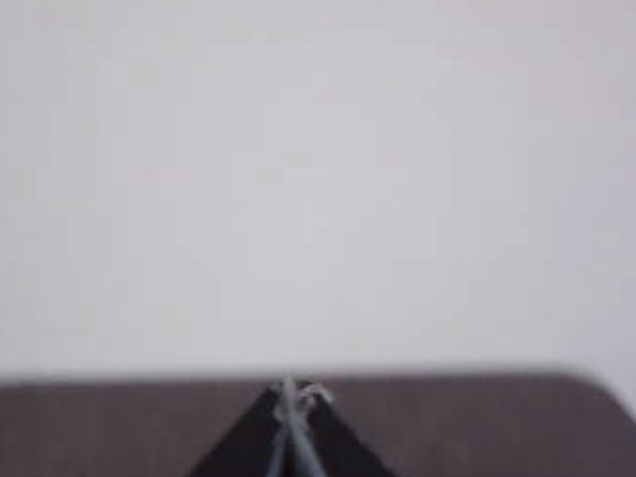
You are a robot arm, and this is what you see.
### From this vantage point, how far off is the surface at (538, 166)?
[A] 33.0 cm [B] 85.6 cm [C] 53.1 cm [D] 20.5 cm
[B] 85.6 cm

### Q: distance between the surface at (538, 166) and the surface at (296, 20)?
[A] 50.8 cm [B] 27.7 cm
[B] 27.7 cm

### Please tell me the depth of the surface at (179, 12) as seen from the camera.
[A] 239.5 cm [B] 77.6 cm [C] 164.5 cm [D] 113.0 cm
[B] 77.6 cm

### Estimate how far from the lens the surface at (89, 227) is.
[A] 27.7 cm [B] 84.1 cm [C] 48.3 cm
[B] 84.1 cm

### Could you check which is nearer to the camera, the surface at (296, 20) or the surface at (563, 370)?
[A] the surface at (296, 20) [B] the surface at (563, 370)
[A] the surface at (296, 20)

